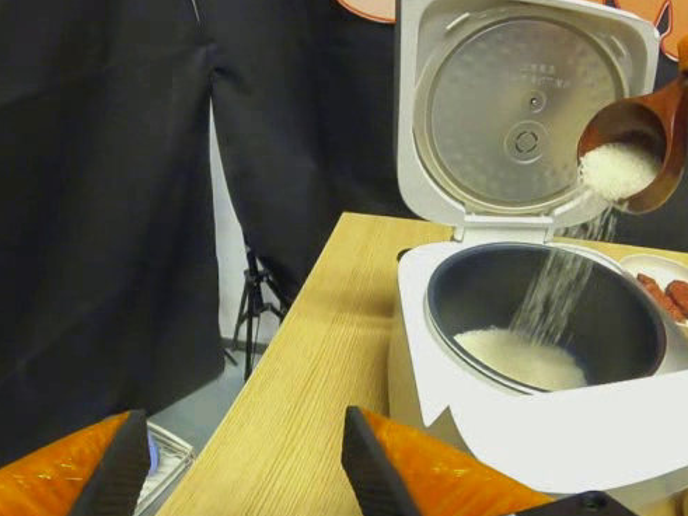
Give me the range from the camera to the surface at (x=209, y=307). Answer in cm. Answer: Somewhere near 115.8 cm.
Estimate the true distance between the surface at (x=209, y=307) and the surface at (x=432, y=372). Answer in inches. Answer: My estimate is 38.4 in.
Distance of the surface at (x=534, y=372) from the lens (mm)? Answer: Close to 406 mm.
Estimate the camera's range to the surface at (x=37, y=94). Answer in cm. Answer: The depth is 44.8 cm.
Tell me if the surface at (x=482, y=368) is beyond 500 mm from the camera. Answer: nope
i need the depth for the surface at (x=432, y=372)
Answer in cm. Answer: Roughly 27.9 cm.
